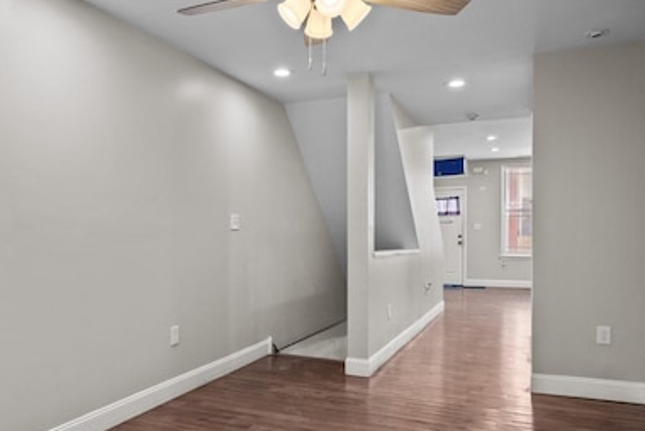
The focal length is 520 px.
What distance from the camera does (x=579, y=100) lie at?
148 inches

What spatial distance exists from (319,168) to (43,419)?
369 centimetres

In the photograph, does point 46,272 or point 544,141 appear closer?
point 46,272

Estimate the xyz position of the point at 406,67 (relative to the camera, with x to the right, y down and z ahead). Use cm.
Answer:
(61, -110, 401)

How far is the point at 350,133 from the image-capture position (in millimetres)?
4197

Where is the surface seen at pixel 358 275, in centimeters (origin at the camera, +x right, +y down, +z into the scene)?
(28, 48, 412)

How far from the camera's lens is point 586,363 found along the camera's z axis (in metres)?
3.71

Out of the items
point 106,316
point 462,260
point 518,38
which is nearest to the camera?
point 106,316

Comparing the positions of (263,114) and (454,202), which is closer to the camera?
(263,114)

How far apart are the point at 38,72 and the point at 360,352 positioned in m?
2.96

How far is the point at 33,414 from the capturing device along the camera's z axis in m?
2.40

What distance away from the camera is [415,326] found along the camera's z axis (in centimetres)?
570

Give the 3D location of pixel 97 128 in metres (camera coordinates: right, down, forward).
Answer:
(-1.28, -0.49, 2.86)

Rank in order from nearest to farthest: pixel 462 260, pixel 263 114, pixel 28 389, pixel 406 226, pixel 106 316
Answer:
pixel 28 389, pixel 106 316, pixel 263 114, pixel 406 226, pixel 462 260

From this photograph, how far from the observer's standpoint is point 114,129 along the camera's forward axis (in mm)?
2984

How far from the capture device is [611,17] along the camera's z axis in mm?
3213

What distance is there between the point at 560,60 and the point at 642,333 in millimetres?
1922

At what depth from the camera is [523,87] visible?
4.63 m

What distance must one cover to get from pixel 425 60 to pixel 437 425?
2480 millimetres

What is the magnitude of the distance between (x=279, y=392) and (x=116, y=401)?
3.83ft

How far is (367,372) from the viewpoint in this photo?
4.09 metres

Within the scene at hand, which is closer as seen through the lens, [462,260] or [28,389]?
[28,389]

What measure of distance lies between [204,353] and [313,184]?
8.16ft
